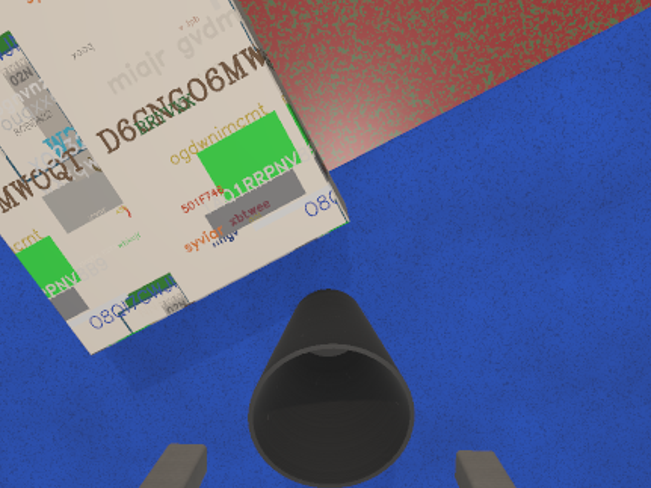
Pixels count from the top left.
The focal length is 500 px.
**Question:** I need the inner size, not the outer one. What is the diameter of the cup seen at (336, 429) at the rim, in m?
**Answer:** 0.06

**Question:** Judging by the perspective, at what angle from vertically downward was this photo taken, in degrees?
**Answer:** 15

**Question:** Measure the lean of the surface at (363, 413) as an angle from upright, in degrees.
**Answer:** 8

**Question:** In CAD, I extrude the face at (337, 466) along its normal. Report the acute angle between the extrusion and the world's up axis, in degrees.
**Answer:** 83

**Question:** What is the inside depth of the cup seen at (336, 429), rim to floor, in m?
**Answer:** 0.08

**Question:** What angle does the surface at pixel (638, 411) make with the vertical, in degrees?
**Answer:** 90

